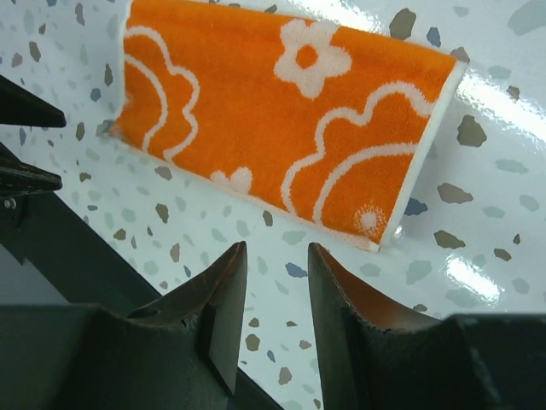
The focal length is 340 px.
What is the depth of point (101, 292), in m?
0.379
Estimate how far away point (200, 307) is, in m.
0.078
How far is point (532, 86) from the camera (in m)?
0.184
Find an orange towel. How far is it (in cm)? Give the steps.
Pixel: (310, 117)
Opposite edges: (232, 190), (305, 20)
Apparent size = sqrt((305 - 232)**2 + (190 - 20)**2) = 185 px
Physical size ~ 12.4 cm
Depth = focal length * physical size / apparent size = 340 * 12.4 / 185 = 22.8 cm
